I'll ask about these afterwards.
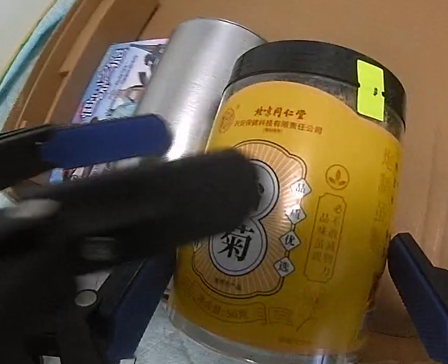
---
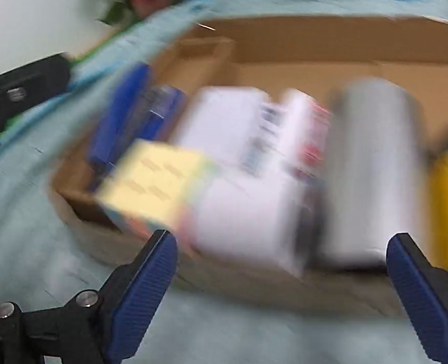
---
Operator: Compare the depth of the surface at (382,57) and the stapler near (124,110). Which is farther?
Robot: the surface at (382,57)
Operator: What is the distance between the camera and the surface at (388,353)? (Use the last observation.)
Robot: 16.3 centimetres
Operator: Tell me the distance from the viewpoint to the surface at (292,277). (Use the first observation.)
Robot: 9.1 centimetres
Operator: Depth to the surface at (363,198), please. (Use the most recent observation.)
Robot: 15.3 centimetres
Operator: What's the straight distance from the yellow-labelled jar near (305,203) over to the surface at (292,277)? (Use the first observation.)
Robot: 2.3 centimetres
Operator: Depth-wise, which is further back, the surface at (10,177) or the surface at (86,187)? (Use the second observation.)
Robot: the surface at (10,177)
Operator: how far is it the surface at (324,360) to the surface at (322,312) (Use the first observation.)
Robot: 1.9 centimetres
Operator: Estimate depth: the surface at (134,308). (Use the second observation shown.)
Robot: 8.5 centimetres
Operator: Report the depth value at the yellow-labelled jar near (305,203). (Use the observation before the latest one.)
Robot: 9.3 centimetres
